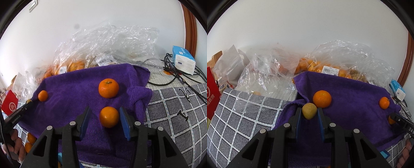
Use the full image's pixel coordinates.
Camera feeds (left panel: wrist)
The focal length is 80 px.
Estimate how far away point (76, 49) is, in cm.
28.8
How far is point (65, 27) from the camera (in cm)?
25.3
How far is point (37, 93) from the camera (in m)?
0.212
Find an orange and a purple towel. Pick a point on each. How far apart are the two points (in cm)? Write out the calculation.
Orange: pixel (109, 117), depth ~ 10.0 cm
Purple towel: pixel (72, 90), depth ~ 21.5 cm
Difference across the image ~ 10.4 cm
Depth difference = 21.5 - 10.0 = 11.5 cm
Straight-line distance = sqrt(difference across the image**2 + depth difference**2) = sqrt(10.4**2 + 11.5**2) = 15.5 cm
